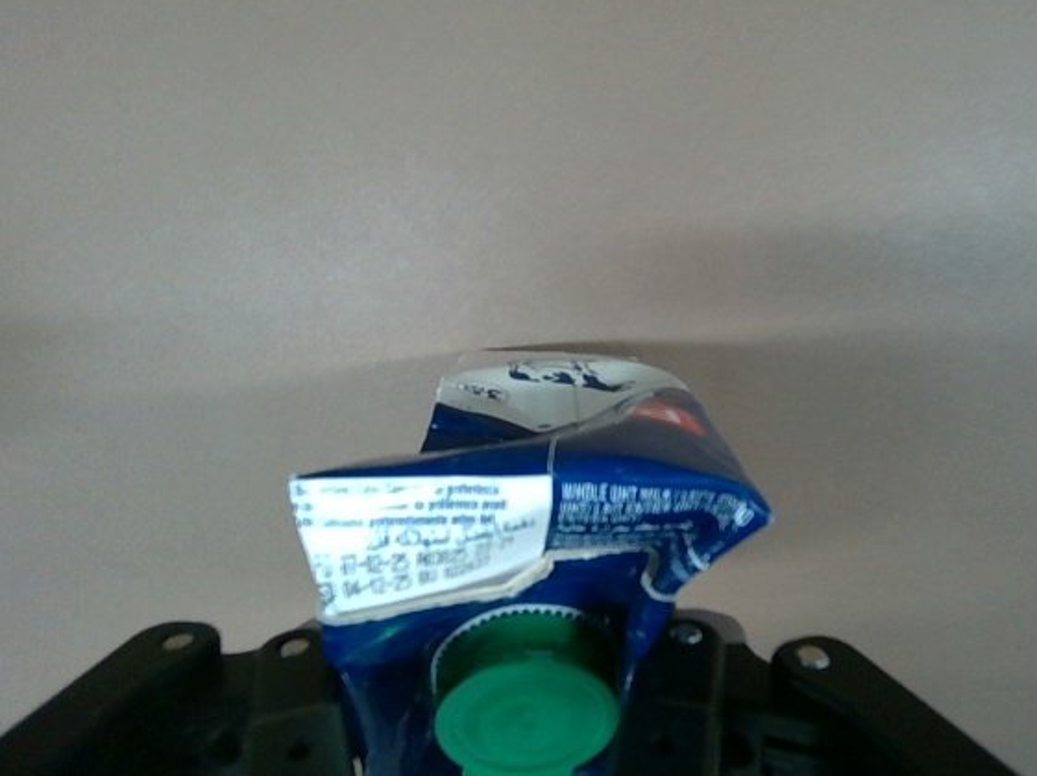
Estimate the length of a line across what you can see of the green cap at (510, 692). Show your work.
True size ≈ 2.7 cm
Edges: (437, 695), (611, 690)
Apparent size = √((611 − 437)² + (695 − 690)²) = 174 px
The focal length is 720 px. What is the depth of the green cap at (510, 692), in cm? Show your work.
Distance from the camera = focal length × true size / apparent size = 720 × 2.7 / 174 = 11.2 cm
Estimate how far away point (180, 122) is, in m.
0.290
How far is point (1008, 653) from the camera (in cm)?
31.6
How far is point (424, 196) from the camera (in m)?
0.294
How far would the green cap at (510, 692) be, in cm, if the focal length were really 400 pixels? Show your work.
Distance from the camera = focal length × true size / apparent size = 400 × 2.7 / 174 = 6.2 cm
